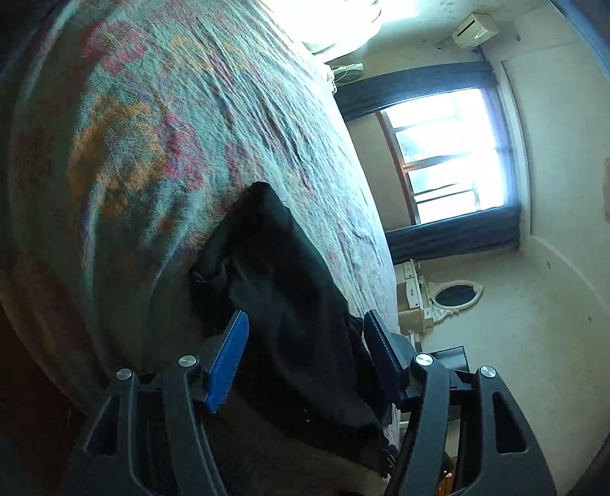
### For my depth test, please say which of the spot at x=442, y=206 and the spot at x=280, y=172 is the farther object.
the spot at x=442, y=206

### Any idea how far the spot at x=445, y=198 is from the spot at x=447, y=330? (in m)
2.01 meters

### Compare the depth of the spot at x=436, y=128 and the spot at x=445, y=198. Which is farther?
the spot at x=445, y=198

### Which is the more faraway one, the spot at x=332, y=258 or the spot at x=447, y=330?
the spot at x=447, y=330

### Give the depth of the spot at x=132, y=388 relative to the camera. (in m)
0.05 meters

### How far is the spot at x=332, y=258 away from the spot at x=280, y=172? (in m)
0.21 meters

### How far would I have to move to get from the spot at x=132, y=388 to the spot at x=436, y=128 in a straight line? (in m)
3.77 meters

